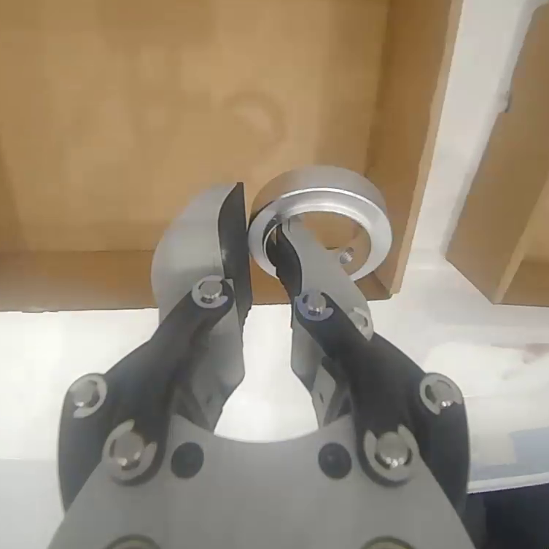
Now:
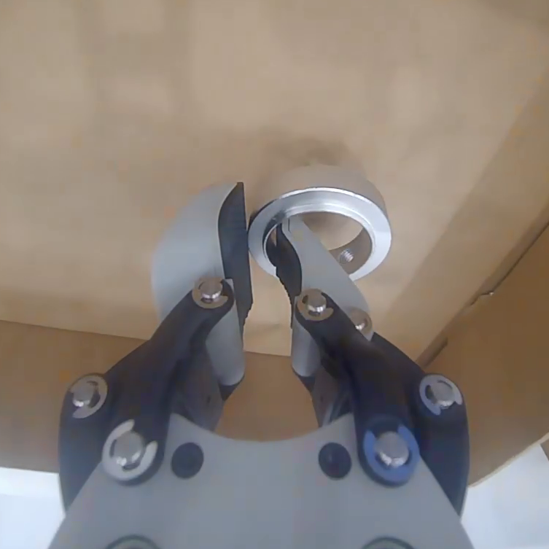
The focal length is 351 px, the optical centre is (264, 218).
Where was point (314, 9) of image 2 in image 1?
[198, 22]
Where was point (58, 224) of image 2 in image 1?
[96, 175]
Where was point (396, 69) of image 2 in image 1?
[250, 40]
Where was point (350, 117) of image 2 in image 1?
[236, 72]
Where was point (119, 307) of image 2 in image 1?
[140, 229]
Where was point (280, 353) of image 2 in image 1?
hidden
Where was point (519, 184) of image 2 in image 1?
[354, 87]
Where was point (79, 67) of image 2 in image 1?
[96, 79]
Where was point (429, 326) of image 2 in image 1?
hidden
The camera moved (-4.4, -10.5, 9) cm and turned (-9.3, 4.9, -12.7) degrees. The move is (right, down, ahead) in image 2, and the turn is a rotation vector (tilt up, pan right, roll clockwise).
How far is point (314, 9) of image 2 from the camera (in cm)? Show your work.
Match in image 1: (198, 22)
Lens distortion: small
With the camera's turn undone = (198, 22) rotated by (9.3, -4.9, 12.7) degrees = (215, -80)
Disparity in x = 215 - 314 = -99 px
Pixels from centre = 215 - 264 = -49 px
Depth = (focal length * move right - pixels from centre * move ahead) / disparity = (351 * (-4.4) - (-49) * 9) / (-99) = (-1544.4 - (-441)) / (-99) = -1103.4 / (-99) = 11.1 cm
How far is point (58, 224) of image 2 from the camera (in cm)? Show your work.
Match in image 1: (96, 175)
Lens distortion: small
With the camera's turn undone = (96, 175) rotated by (9.3, -4.9, 12.7) degrees = (71, 69)
Disparity in y = 69 - 224 = -155 px
Pixels from centre = 69 - 218 = -149 px
Depth = (focal length * move down - pixels from centre * move ahead) / disparity = (351 * (-10.5) - (-149) * 9) / (-155) = (-3685.5 - (-1341)) / (-155) = -2344.5 / (-155) = 15.1 cm
